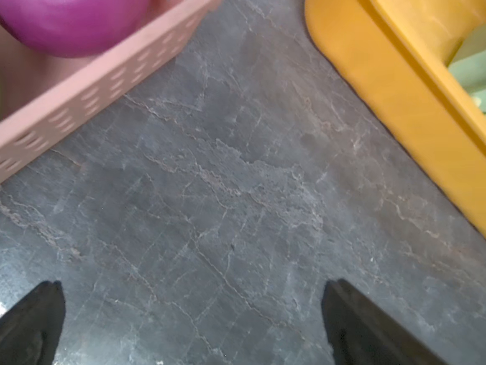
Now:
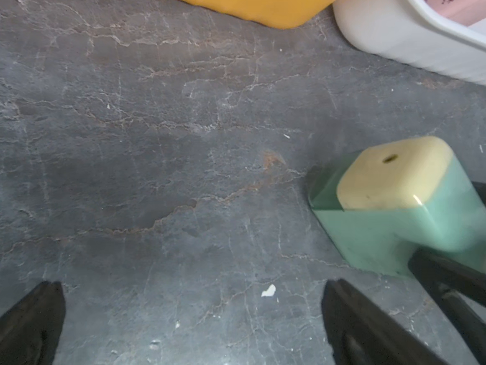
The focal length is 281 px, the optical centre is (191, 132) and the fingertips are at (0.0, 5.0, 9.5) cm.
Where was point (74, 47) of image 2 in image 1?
[370, 199]
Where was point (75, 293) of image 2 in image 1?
out of view
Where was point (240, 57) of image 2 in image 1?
[478, 281]
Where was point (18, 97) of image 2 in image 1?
[325, 215]
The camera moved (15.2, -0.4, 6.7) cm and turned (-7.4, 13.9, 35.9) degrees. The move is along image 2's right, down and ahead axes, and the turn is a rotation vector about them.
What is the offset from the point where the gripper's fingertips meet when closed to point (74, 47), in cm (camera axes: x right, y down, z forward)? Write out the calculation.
In image 1: (370, 199)
Lens distortion: small
Corrected for the turn = (370, 199) rotated by (7.4, -13.9, -35.9) degrees = (283, 74)
Disparity in x = 283 − 74 = 209 px
Pixels from centre = 283 − 191 = 92 px
Depth = (focal length × move right − pixels from centre × move ahead) / disparity = (281 × 15.2 − 92 × 6.7) / 209 = (4271.2 − 616.4) / 209 = 3654.8 / 209 = 17.5 cm
Right of the camera ≈ -7.3 cm
Down from the camera ≈ -5.0 cm
From the fingertips = (right, down, depth) − fingertips = (-7.3, -5.0, 17.5) − (0.0, 5.0, 9.5) = (-7.3, -10.0, 8.0) cm
Would the fingertips close on that exact spot? no
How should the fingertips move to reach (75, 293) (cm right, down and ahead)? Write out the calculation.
In image 1: out of view, so can't triangulate
Estimated depth ≈ 14.6 cm
Right of the camera ≈ -6.1 cm
Down from the camera ≈ 7.8 cm
From the fingertips = (right, down, depth) − fingertips = (-6.1, 7.8, 14.6) − (0.0, 5.0, 9.5) = (-6.1, 2.8, 5.1) cm
Would the fingertips close on that exact spot? no
